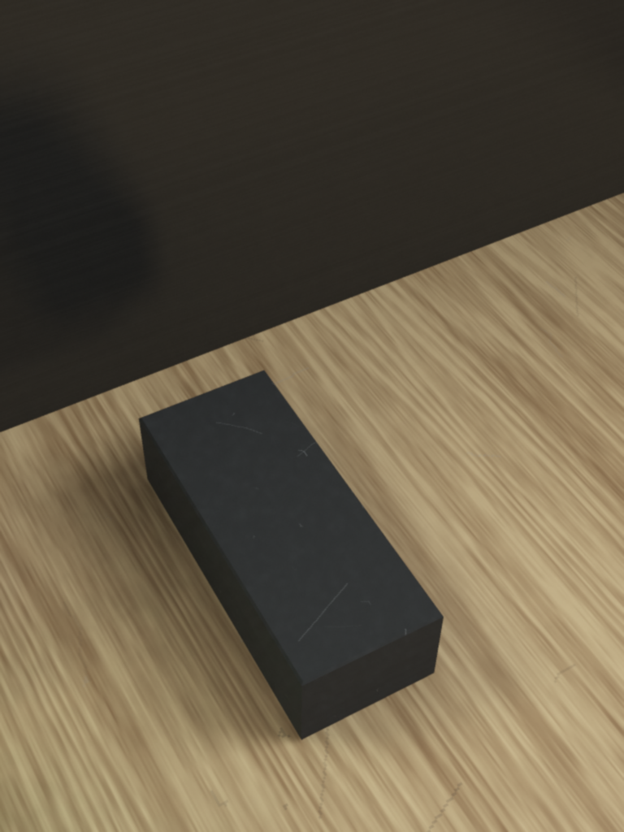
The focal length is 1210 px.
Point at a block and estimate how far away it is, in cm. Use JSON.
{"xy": [290, 552], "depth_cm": 30.2}
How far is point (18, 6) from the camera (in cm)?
27.6
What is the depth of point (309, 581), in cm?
29.6
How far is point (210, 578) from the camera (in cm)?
32.5
